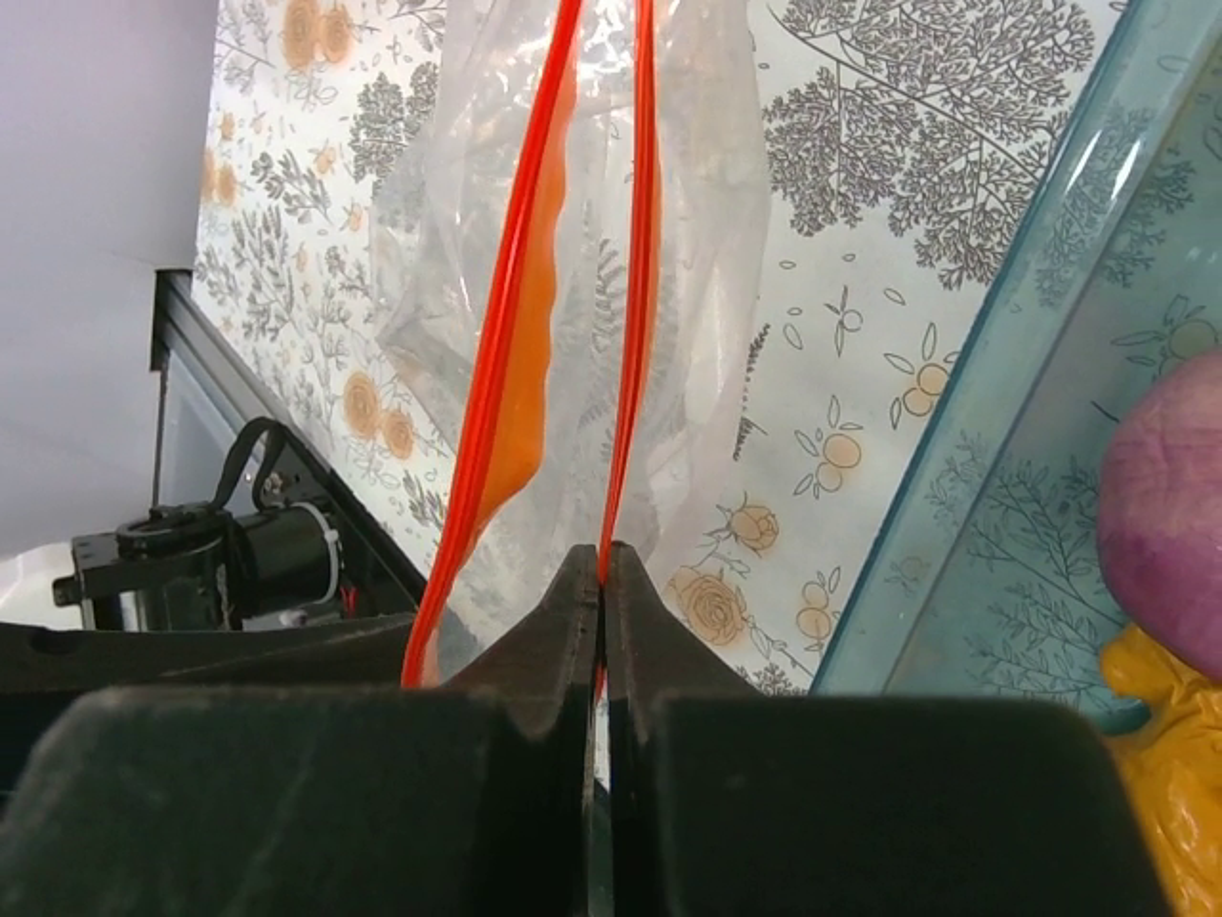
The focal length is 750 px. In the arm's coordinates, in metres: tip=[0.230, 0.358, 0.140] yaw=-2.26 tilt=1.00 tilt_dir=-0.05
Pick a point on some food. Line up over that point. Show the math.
Food: pixel (1159, 486)
Going straight down, the gripper lands at: (870, 491)
Offset right in the image: about 0.082 m
Offset up in the image: about 0.017 m
Image right, in the arm's axes = (cos(yaw), sin(yaw)) = (cos(-2.26), sin(-2.26)) = (-0.636, -0.772)
Image up, in the arm's axes = (-sin(yaw), cos(yaw)) = (0.772, -0.636)
Move = offset right * image right + offset up * image up = 0.082 * (-0.636, -0.772) + 0.017 * (0.772, -0.636) = (-0.039, -0.074) m
Goal = tip + move = (0.230, 0.358) + (-0.039, -0.074) = (0.191, 0.284) m
Length of the move = sqrt((-0.039)^2 + (-0.074)^2) = 0.084 m
Lined up before the move (within 0.02 m)? 0.084 >= 0.02, so no
